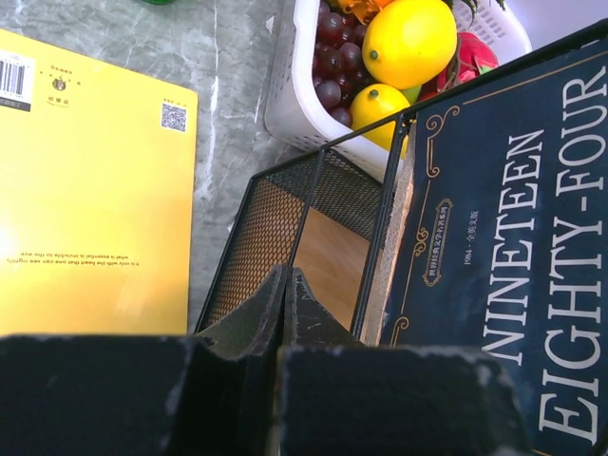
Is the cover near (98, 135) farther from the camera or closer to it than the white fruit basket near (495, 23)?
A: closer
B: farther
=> A: closer
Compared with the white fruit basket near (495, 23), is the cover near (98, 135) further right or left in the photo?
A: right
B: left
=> B: left
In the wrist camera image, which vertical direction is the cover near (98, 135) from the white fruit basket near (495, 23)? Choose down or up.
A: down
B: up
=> A: down
